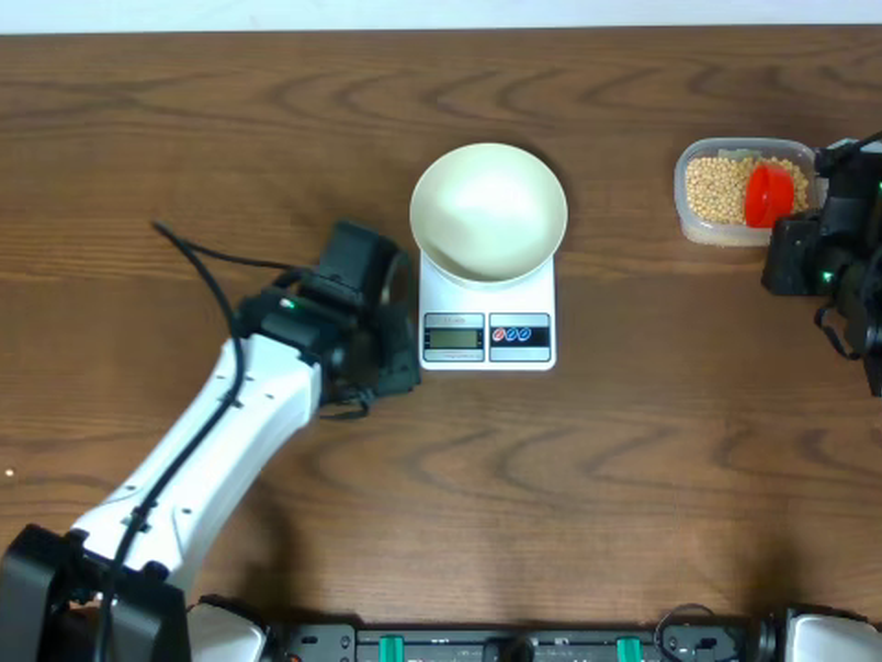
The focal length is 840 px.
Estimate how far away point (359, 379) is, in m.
0.693
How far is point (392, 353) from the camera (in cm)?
74.2
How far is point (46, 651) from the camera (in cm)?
44.4
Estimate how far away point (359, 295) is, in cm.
62.9
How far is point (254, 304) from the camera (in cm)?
57.6
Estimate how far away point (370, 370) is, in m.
0.697
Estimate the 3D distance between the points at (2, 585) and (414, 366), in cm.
38.3
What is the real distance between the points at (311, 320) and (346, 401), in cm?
19.4
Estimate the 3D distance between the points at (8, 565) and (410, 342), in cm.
38.8
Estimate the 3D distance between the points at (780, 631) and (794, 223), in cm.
33.9
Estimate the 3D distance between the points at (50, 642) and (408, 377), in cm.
36.2
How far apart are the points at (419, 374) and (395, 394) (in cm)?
3.8
